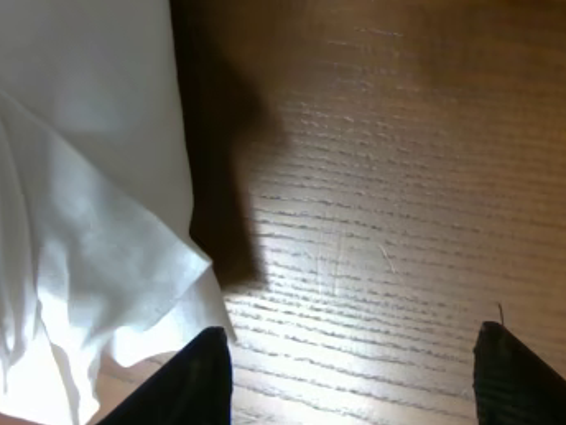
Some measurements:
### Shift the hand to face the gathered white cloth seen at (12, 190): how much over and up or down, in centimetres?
Slide 8.7 centimetres to the left and 1.0 centimetres up.

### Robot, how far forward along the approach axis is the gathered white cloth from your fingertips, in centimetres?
5.0 centimetres or so.

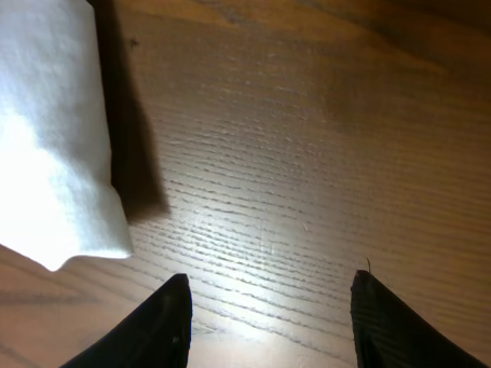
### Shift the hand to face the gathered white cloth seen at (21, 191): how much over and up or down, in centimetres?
Slide 10.8 centimetres to the left and 0.1 centimetres up.

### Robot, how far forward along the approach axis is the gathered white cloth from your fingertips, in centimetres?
6.1 centimetres or so.

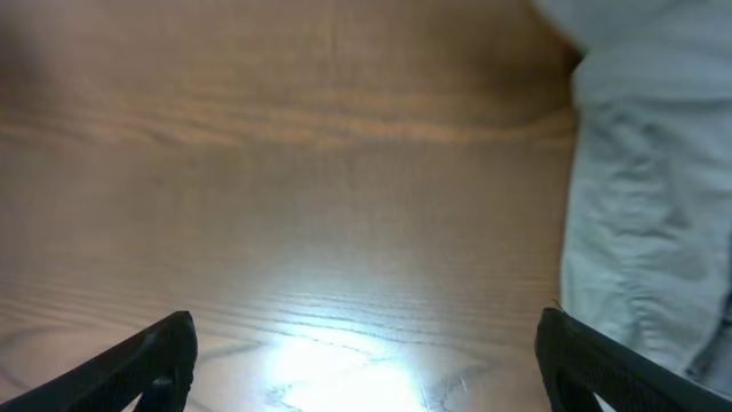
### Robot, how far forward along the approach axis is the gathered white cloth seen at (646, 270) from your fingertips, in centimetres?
15.7 centimetres or so.

